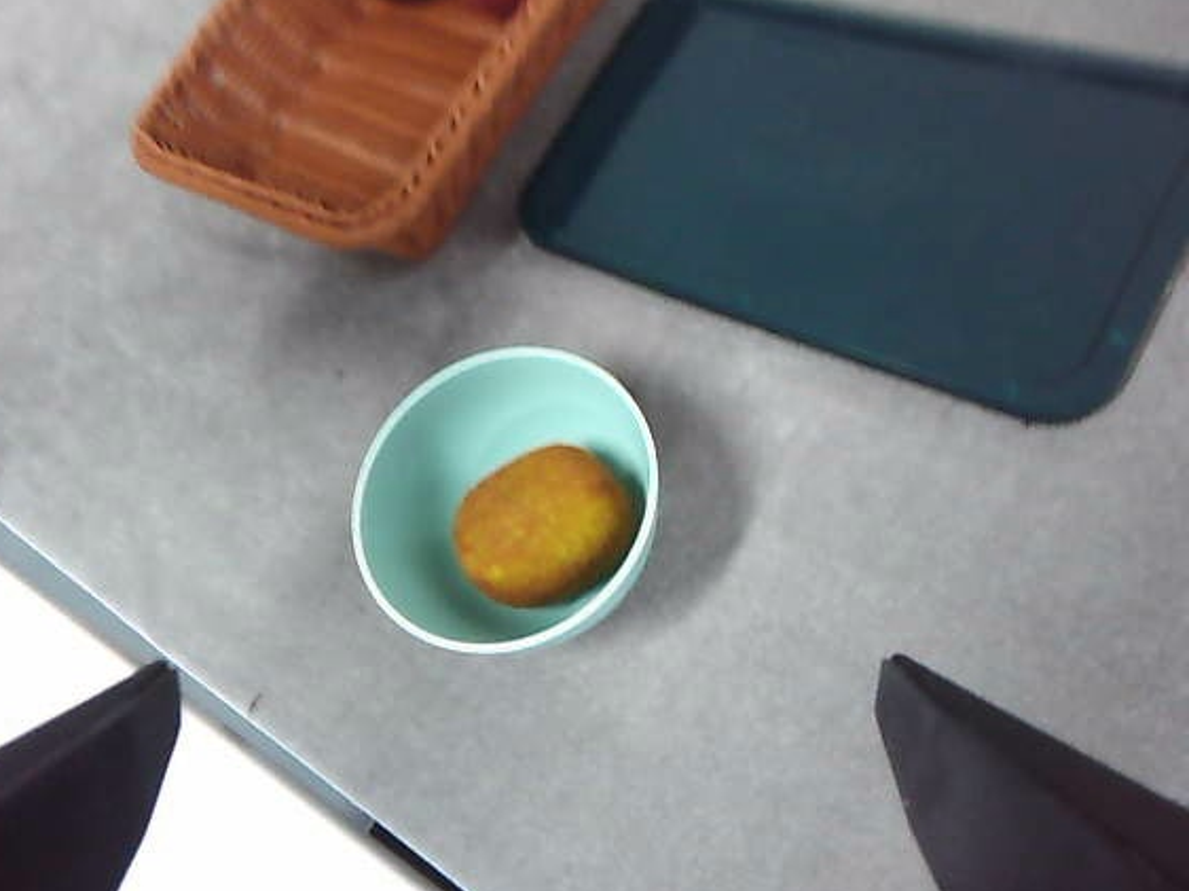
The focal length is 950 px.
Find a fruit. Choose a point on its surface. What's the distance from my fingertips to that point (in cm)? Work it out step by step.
Where the fingertips would meet: pixel (536, 689), depth: about 12.3 cm
Fruit: pixel (546, 525), depth: about 35.1 cm
Forward = object depth - fingertip depth = 35.1 - 12.3 = 22.8 cm
Right of the fingertips: about 0.6 cm
Down from the fingertips: about -0.5 cm
Straight-line distance = sqrt(forward^2 + right^2 + down^2) = sqrt(22.8^2 + 0.6^2 + (-0.5)^2) = 22.8 cm
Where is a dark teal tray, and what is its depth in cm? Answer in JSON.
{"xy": [942, 208], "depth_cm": 39.1}
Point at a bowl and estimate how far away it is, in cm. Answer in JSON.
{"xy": [508, 401], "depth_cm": 39.3}
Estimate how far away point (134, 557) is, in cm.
46.5
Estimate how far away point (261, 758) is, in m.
0.405
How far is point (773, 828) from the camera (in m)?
0.328
